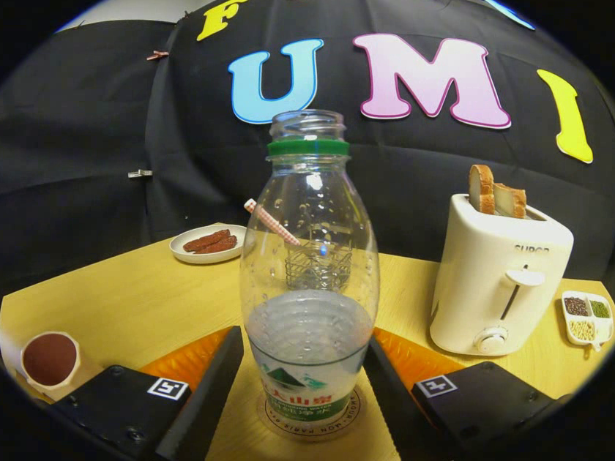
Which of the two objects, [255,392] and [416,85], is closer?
[255,392]

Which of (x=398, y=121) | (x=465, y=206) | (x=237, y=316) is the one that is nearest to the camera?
(x=465, y=206)

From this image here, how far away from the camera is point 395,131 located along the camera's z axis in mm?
436

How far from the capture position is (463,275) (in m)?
0.171

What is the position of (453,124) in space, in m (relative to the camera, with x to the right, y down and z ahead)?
(0.294, -0.244, 0.371)

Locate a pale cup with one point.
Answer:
[49,361]

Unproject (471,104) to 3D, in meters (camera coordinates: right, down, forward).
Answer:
(0.334, -0.295, 0.332)

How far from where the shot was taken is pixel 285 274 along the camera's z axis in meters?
0.084

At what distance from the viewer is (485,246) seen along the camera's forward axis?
0.493 ft

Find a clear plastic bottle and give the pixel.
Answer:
[309,254]

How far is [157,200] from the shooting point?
2.958ft

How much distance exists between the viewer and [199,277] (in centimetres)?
40.7

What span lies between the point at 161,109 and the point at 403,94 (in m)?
0.988

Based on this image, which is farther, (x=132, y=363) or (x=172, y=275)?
(x=172, y=275)

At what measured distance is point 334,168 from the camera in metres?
0.089

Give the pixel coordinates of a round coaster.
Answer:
(304, 429)

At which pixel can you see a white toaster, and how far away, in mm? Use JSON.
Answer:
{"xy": [497, 279], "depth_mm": 146}

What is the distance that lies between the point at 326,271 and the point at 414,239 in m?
0.465

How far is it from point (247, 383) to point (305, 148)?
0.742 ft

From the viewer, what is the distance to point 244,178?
69.5cm

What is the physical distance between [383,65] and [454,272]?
510mm
